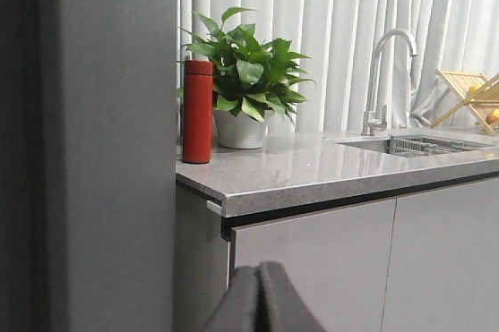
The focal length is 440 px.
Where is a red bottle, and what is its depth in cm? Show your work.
Pixel: (197, 114)
Edge pixels: (184, 111), (211, 112)
Size in pixels = sqrt((211 - 184)^2 + (112 - 111)^2) = 27 px
Real size: about 6.4 cm
Distance from the camera = focal length * real size / size in pixels = 440 * 6.4 / 27 = 104.3 cm
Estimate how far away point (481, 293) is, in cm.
154.5
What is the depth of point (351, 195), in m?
0.99
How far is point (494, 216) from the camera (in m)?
1.47
